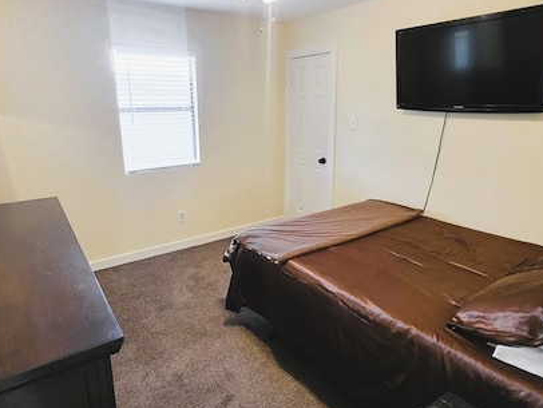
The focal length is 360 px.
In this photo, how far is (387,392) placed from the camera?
1.61 meters

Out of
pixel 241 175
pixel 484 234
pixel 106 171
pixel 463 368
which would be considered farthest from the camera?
pixel 241 175

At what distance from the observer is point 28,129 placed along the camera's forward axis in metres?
2.74

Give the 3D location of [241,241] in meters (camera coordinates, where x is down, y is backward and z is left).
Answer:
(0.25, -2.40, 0.21)

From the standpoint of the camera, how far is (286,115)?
13.6ft

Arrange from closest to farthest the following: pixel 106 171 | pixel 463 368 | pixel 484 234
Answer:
pixel 463 368 < pixel 484 234 < pixel 106 171

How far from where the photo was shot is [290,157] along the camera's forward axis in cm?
424

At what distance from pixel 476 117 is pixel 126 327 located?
114 inches

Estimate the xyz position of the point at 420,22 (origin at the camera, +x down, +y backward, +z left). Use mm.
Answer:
(-1424, -2749, -1158)

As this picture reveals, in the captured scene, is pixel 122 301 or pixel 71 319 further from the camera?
pixel 122 301

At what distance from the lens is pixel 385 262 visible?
82.6 inches

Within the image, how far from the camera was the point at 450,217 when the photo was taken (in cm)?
286

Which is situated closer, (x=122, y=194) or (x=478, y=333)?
(x=478, y=333)

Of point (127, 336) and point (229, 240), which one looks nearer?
point (127, 336)

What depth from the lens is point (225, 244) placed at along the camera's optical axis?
3.92m

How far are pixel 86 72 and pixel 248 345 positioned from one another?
8.18 ft

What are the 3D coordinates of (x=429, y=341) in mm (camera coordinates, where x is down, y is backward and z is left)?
(549, -1476, -634)

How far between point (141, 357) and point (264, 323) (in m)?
0.84

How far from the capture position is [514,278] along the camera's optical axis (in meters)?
1.60

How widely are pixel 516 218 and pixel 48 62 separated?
12.0 feet

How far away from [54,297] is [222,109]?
2917mm

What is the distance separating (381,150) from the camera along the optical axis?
3.24 m

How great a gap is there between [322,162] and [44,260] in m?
2.94
